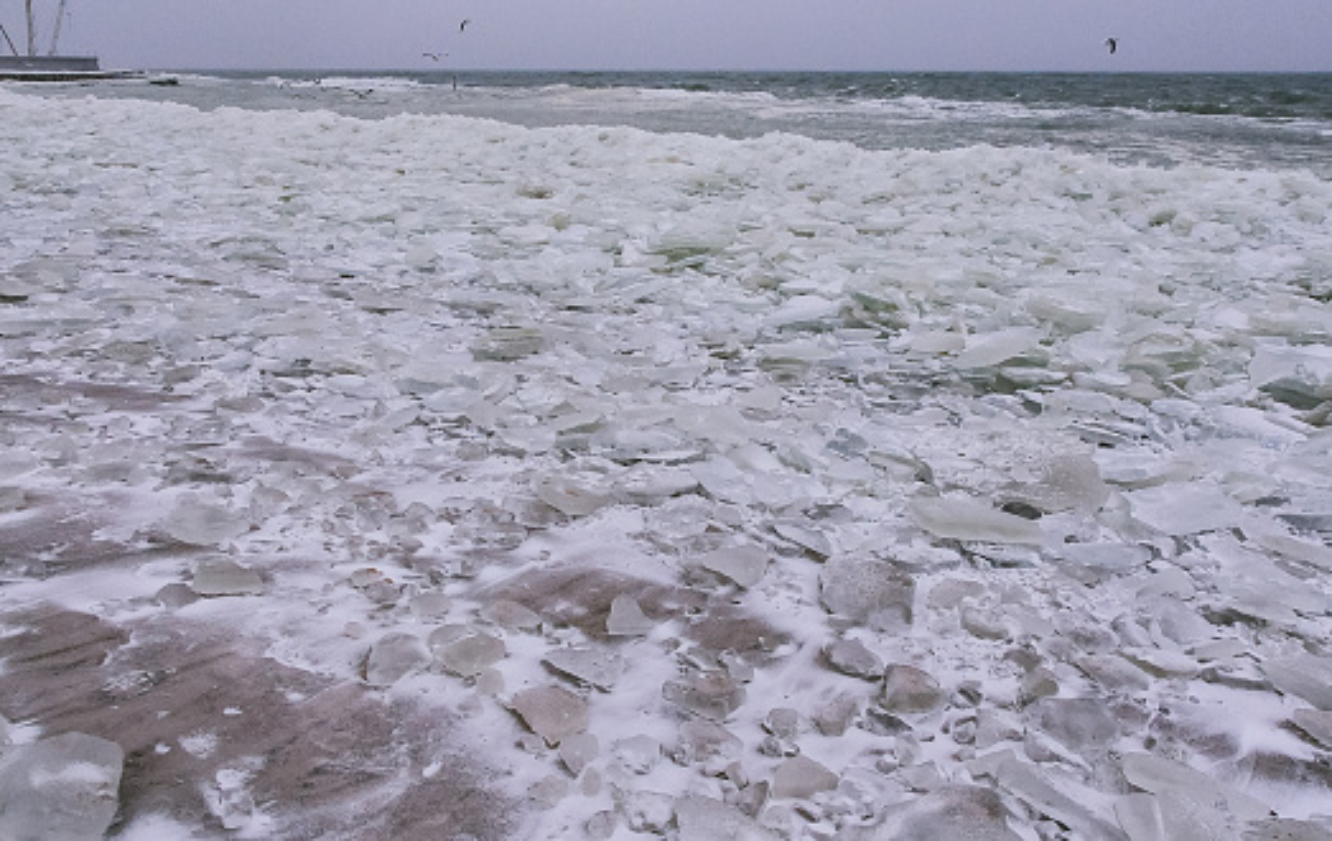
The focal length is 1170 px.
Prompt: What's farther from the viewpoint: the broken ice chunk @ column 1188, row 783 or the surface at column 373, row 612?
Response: The surface at column 373, row 612 is the more distant one.

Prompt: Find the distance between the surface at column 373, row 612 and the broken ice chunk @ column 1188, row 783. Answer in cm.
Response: 149 cm

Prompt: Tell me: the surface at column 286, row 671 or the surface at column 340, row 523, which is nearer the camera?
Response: The surface at column 286, row 671, by the look of it.

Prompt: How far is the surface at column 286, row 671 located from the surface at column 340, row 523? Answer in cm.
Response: About 57 cm.

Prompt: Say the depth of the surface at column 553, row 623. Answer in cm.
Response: Its depth is about 234 cm.

